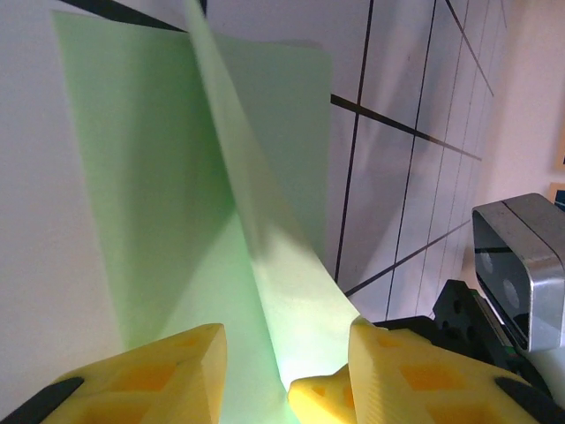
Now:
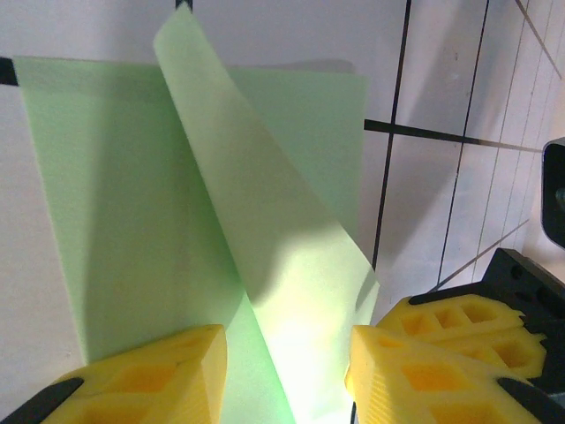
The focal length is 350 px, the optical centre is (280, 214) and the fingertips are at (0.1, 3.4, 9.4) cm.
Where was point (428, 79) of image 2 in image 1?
[386, 71]
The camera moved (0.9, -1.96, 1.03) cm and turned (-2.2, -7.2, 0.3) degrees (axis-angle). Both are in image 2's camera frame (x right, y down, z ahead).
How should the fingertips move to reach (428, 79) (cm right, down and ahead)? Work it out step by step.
In image 1: (386, 71)
Lens distortion: small
Corrected for the turn = (386, 71) rotated by (2.2, 7.2, -0.3) degrees = (438, 47)
Shift in y = 47 − 79 = -32 px
Pixels from centre = 47 − 214 = -167 px
Depth = (focal length × move down − pixels from centre × move ahead) ÷ shift = (350 × (-1.96) − (-167) × 1.03) ÷ (-32) = (-686 − (-172.01)) ÷ (-32) = -513.99 ÷ (-32) = 16.1 cm
Right of the camera = (x − centre x) × depth ÷ focal length = (428 − 280) × 16.1 ÷ 350 = 6.8 cm
Down from the camera = (y − centre y) × depth ÷ focal length = (79 − 214) × 16.1 ÷ 350 = -6.2 cm
Offset = (right, down, depth) − fingertips = (6.8, -6.2, 16.1) − (0.1, 3.4, 9.4) = (6.7, -9.6, 6.7) cm
Between the fingers? no
